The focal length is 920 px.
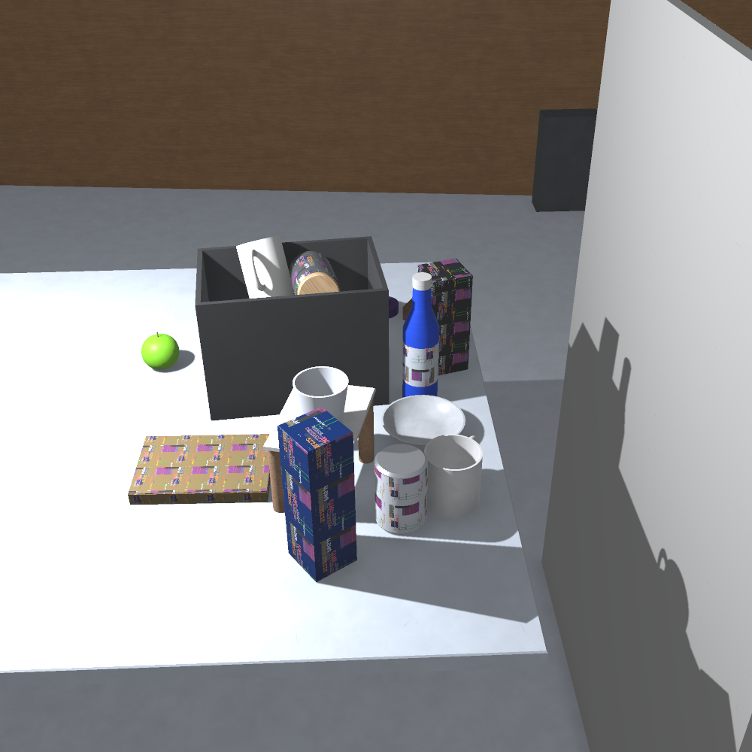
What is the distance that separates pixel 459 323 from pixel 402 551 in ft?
1.546

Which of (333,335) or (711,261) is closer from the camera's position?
(711,261)

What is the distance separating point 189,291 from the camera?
1904mm

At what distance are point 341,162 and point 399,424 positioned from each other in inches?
132.79

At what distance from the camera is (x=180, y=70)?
14.647 ft

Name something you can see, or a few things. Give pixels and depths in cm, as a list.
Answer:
- book [201, 470]: 138.8 cm
- mug [265, 268]: 152.2 cm

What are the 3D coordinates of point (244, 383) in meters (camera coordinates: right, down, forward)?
(-0.215, 0.013, 1.497)

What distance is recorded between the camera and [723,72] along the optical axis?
1222mm

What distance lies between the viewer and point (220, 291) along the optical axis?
63.46 inches

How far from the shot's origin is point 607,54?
1760mm

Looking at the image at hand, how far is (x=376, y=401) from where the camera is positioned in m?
1.553

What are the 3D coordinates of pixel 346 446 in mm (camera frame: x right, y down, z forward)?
(-37, 87, 1138)

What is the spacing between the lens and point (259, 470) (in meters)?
1.387

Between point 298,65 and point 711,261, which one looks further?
point 298,65

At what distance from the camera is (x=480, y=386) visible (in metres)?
1.602

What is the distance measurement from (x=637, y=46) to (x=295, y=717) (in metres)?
1.604

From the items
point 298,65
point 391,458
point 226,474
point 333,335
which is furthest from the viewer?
point 298,65

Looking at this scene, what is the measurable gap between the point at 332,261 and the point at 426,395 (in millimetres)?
294
